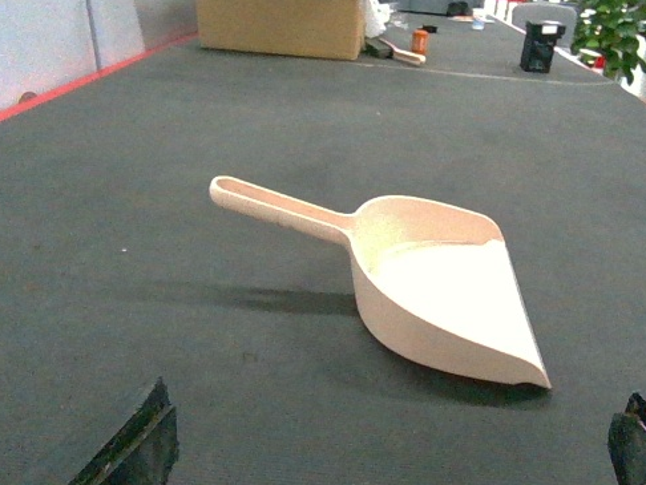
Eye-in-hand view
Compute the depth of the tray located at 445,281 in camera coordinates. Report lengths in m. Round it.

Roughly 0.51m.

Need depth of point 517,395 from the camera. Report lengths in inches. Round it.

It's roughly 15in from the lens.

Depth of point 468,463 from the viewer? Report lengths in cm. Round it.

Roughly 34cm.

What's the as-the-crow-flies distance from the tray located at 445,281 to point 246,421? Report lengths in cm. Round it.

24cm or so.

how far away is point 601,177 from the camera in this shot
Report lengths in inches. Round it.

Somewhere near 32in.

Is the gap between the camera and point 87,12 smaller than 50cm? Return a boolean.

False

